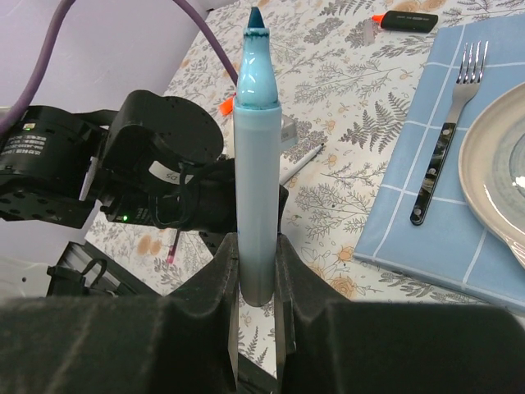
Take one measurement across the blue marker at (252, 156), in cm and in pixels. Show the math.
Actual size ≈ 1.4 cm
Endpoints: (235, 156), (279, 156)
Size in the image = 279 - 235 = 44 px
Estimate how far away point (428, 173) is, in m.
0.330
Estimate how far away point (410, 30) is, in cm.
43.8
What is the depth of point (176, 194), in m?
0.245
